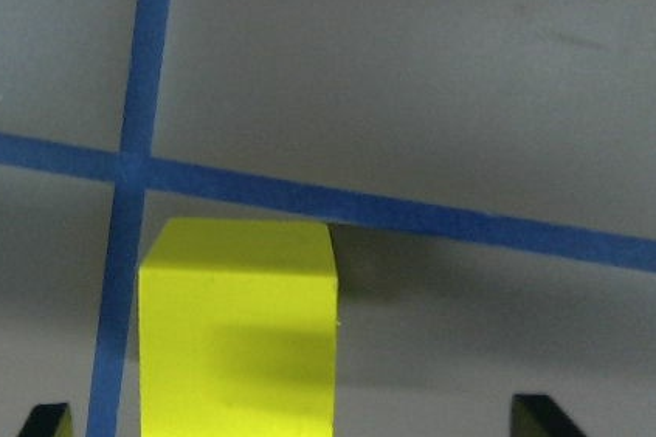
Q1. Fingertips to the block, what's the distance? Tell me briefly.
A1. About 1.1 inches straight-line.

